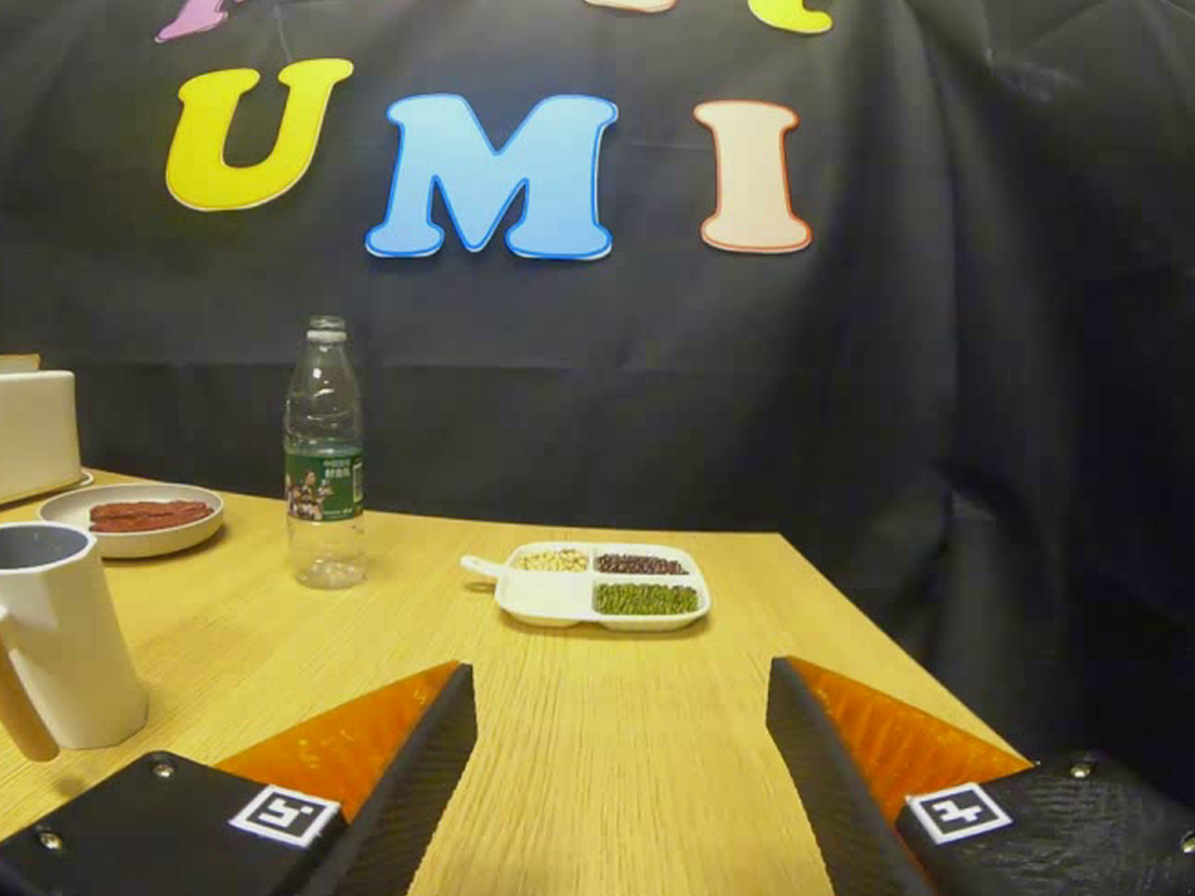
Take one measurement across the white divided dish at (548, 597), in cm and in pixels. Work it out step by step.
True size ≈ 16.1 cm
Edges: (494, 581), (709, 590)
Apparent size = √((709 − 494)² + (590 − 581)²) = 215 px
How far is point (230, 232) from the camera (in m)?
0.717
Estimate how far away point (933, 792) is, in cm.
7.6
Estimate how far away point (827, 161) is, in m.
0.781
